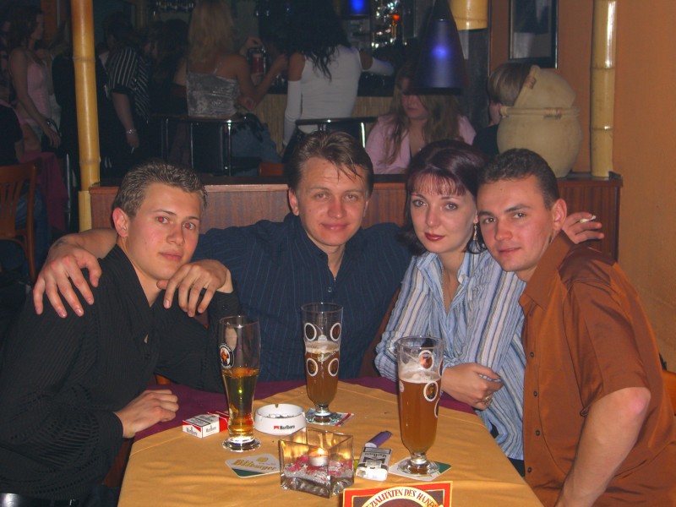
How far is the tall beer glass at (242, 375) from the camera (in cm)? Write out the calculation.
Endpoints: (239, 315), (239, 451)
Real span ≈ 25.6 cm
Span in the image = 451 − 315 = 136 px
Focal length ≈ 1110 px
Depth = focal length × real span ÷ span in the image = 1110 × 25.6 ÷ 136 = 208.9 cm
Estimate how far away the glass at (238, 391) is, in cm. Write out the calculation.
Endpoints: (239, 315), (239, 451)
Real span ≈ 25.7 cm
Span in the image = 451 − 315 = 136 px
Depth = focal length × real span ÷ span in the image = 1110 × 25.7 ÷ 136 = 209.8 cm
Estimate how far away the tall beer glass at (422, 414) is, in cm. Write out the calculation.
Endpoints: (419, 336), (419, 475)
Real span ≈ 24.8 cm
Span in the image = 475 − 336 = 139 px
Depth = focal length × real span ÷ span in the image = 1110 × 24.8 ÷ 139 = 198.0 cm
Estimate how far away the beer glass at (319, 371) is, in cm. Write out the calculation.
Endpoints: (321, 302), (321, 424)
Real span ≈ 24.8 cm
Span in the image = 424 − 302 = 122 px
Depth = focal length × real span ÷ span in the image = 1110 × 24.8 ÷ 122 = 225.6 cm
